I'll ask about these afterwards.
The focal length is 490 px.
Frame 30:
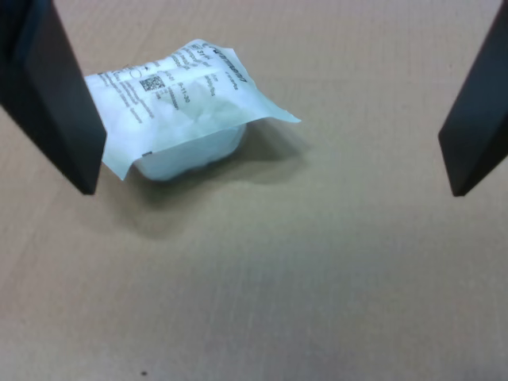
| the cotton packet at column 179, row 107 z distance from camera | 19.3 cm |
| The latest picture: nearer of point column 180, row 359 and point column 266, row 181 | point column 180, row 359 |
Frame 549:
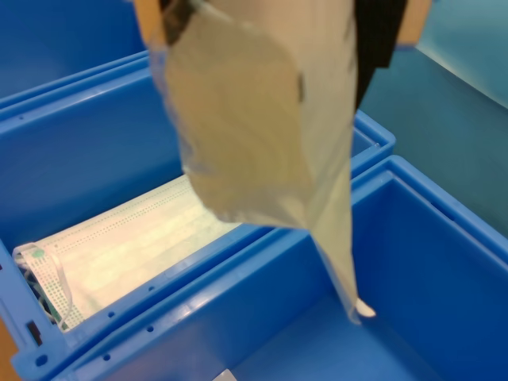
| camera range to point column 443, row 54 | 42.1 cm |
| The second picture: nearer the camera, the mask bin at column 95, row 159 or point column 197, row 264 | point column 197, row 264 |
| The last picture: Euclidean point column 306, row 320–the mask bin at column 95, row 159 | 18.9 cm |
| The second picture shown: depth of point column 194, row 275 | 23.0 cm |
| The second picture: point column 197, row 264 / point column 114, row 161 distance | 16.3 cm |
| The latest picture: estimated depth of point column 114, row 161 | 36.2 cm |
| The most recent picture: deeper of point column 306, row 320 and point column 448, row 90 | point column 448, row 90 |
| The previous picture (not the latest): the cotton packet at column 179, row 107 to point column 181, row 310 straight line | 7.8 cm |
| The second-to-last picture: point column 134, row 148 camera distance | 18.0 cm |
